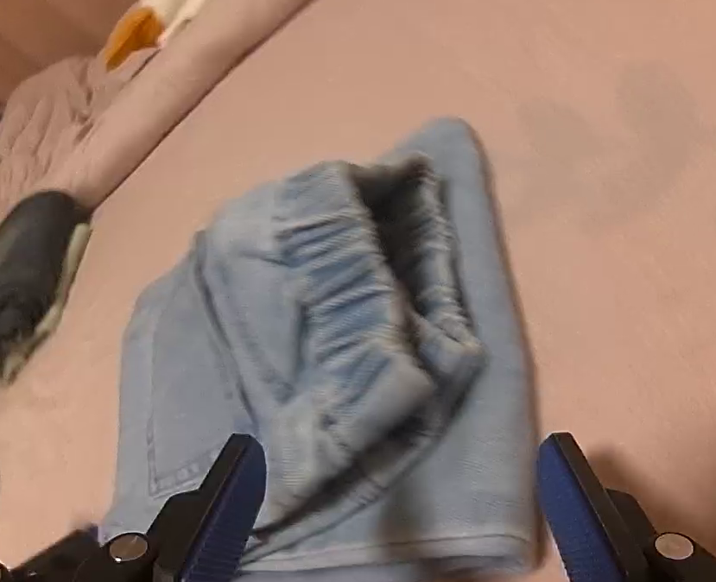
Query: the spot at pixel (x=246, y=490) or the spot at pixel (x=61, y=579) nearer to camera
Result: the spot at pixel (x=61, y=579)
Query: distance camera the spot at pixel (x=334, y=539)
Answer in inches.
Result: about 6.1 in
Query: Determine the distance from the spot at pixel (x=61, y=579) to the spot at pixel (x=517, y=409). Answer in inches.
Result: about 4.9 in
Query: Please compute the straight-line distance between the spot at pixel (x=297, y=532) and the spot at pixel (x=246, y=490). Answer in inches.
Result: about 2.7 in
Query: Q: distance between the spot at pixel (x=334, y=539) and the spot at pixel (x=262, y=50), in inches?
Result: about 19.8 in
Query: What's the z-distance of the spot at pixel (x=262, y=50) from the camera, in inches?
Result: about 20.5 in
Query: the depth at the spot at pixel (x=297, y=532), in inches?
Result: about 6.3 in
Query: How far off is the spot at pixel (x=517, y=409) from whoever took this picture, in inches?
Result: about 5.8 in
